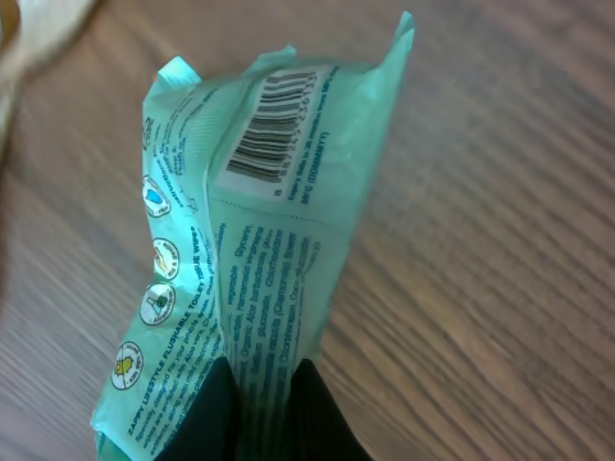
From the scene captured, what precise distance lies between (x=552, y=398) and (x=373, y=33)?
0.167 metres

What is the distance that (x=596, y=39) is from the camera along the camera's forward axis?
6.19 inches

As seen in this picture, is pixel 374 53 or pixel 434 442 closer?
pixel 374 53

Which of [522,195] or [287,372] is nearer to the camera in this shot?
[287,372]

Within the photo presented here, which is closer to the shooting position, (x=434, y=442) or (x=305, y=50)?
(x=305, y=50)

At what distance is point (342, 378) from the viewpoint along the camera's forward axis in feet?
0.587

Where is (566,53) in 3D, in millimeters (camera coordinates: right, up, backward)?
(94, 65, -158)

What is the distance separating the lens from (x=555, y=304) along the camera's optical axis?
0.577ft

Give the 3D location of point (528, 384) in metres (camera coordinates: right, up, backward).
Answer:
(0.093, -0.065, -0.182)

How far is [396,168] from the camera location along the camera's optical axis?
163 millimetres

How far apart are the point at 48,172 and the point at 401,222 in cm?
14.2

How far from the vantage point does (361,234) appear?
0.550ft

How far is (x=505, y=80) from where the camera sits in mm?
159

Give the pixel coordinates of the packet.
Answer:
(244, 243)

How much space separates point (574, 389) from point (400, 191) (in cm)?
11.4

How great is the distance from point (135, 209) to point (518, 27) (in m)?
0.160

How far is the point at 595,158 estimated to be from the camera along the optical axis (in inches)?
6.50

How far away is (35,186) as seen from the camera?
0.522ft
